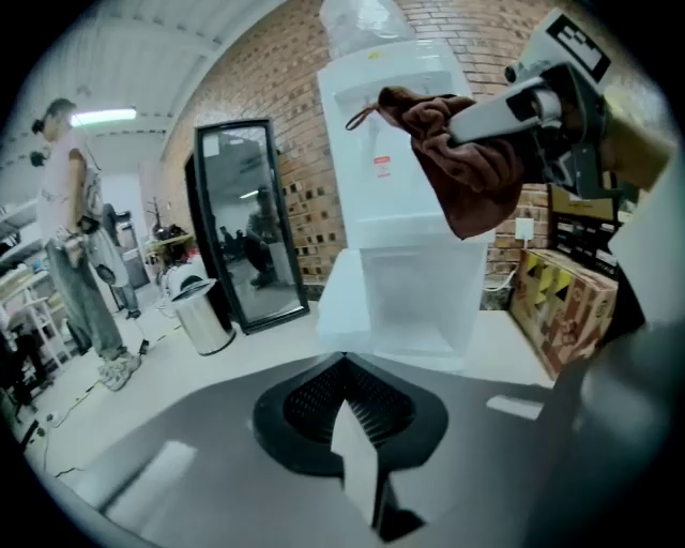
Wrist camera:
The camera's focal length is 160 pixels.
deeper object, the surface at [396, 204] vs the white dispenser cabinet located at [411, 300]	The white dispenser cabinet located at [411, 300]
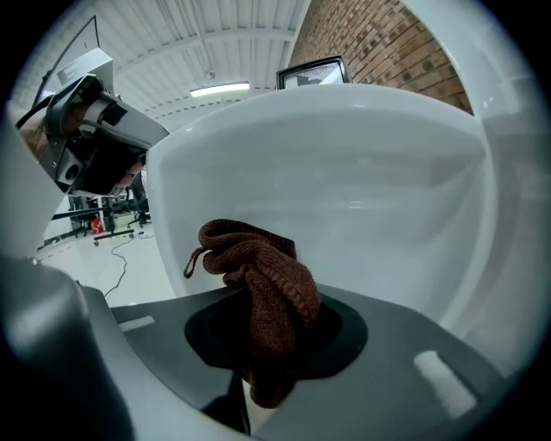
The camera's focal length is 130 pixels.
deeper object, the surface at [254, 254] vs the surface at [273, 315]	The surface at [254, 254]
